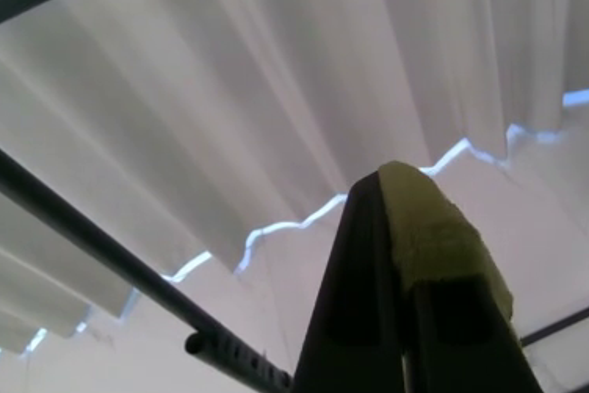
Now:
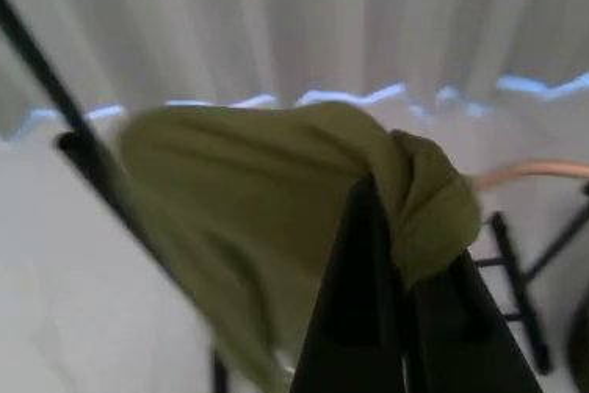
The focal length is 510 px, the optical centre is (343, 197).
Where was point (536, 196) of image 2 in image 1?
out of view
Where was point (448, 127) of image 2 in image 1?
[526, 165]
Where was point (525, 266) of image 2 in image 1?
out of view
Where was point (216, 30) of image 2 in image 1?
[276, 154]
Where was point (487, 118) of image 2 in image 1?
[564, 142]
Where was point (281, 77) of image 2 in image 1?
[346, 172]
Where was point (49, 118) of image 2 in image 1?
hidden
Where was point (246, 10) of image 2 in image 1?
[298, 127]
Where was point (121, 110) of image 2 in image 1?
[211, 255]
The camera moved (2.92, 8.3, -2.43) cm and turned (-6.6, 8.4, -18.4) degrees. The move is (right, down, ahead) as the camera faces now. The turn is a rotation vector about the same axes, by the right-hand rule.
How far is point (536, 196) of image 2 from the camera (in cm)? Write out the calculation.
Match in image 1: out of view, so can't triangulate
Depth by eye ≈ 135.7 cm
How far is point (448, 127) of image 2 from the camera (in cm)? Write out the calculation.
Match in image 1: (526, 165)
Lens distortion: small
Corrected for the turn = (526, 165) rotated by (6.6, -8.4, 18.4) degrees = (457, 155)
Shift in y = 155 - 127 = 28 px
Pixels from centre = 155 - 197 = -42 px
Depth = (focal length × move down - pixels from centre × move ahead) / shift = (510 × 8.3 - (-42) × (-2.43)) / 28 = (4233 - 102.06) / 28 = 4130.94 / 28 = 147.5 cm
